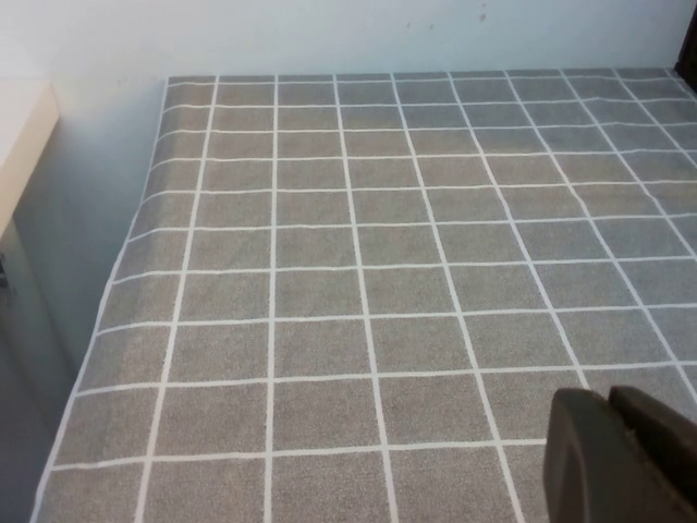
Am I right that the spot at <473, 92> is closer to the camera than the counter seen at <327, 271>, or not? nope
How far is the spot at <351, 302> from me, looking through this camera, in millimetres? 370 mm
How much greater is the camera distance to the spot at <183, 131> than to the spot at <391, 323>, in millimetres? 163 mm
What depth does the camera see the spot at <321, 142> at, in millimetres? 512 mm
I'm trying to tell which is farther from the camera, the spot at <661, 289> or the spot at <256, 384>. the spot at <661, 289>
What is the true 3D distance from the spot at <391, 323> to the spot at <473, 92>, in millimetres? 310 mm
